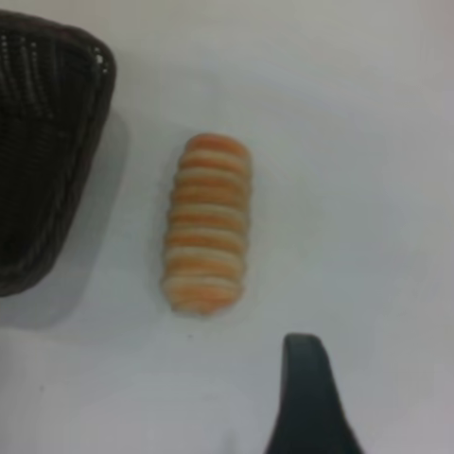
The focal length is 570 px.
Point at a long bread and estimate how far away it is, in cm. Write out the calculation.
Position in the image: (206, 235)
Endpoints: (199, 314), (217, 135)
Span in pixels = sqrt((217 - 199)**2 + (314 - 135)**2) = 180 px
Physical span ~ 14.1 cm
Distance = focal length * physical span / span in pixels = 570 * 14.1 / 180 = 44.6 cm
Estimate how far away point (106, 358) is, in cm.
41.6
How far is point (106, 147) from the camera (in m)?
0.483
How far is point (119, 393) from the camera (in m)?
0.407
